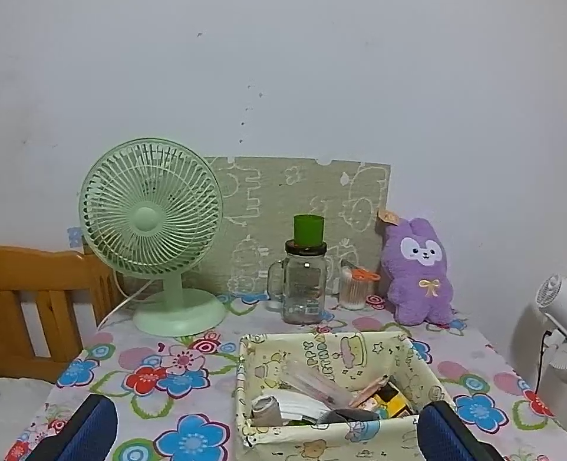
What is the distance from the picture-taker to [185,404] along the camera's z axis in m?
0.398

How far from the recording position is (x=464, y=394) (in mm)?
422

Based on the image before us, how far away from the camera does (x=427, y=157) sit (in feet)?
2.352

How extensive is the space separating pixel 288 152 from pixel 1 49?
0.721m

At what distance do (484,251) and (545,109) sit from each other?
0.411 metres

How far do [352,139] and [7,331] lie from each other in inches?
36.62

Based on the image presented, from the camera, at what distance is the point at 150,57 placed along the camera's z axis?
24.87 inches

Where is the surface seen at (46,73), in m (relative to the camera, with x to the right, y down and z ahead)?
(-0.493, -0.365, 0.610)

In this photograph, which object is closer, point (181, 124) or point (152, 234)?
point (152, 234)

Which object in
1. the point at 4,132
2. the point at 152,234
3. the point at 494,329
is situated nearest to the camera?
the point at 152,234

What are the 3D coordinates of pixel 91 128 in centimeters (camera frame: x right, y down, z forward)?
(-38.5, -22.4, 65.1)

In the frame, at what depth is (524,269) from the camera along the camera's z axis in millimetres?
789

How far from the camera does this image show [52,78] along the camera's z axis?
61.5cm

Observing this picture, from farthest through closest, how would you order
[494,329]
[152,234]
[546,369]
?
[494,329] > [546,369] > [152,234]

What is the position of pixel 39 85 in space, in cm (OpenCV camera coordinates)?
(-51.2, -34.2, 61.4)

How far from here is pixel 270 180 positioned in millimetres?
710

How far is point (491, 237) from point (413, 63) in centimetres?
43.2

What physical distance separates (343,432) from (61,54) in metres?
0.831

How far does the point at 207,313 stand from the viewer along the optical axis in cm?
61.8

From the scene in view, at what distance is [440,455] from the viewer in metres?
0.083

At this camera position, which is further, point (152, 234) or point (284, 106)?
point (284, 106)

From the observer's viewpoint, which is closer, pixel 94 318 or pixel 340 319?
pixel 340 319

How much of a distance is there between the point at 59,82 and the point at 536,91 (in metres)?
1.078
